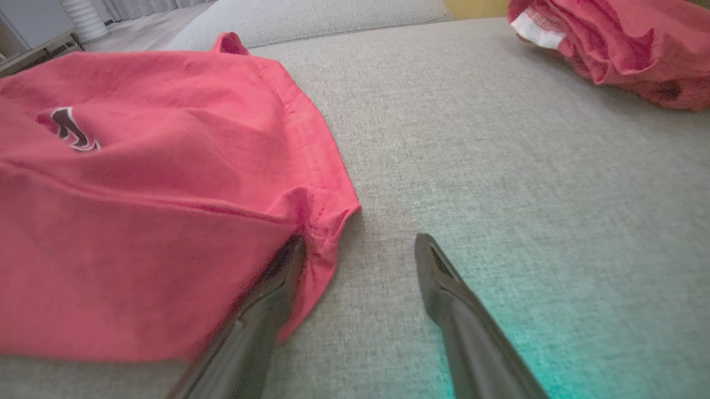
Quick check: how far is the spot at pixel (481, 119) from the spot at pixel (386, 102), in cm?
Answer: It's about 5.4 centimeters.
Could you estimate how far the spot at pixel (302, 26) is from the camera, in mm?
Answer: Roughly 441 millimeters.
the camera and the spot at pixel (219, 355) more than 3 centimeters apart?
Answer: yes
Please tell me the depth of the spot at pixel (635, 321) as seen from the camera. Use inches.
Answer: The spot at pixel (635, 321) sits about 3.2 inches away.
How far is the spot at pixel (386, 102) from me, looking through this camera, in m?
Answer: 0.163 meters or so.
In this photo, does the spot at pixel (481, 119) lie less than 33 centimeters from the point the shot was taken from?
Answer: yes
